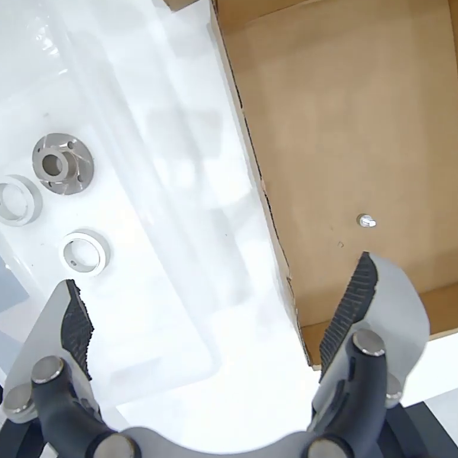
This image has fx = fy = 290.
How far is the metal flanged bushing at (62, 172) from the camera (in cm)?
26.1
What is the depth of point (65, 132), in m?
0.261
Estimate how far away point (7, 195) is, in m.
0.282
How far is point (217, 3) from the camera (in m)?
0.187
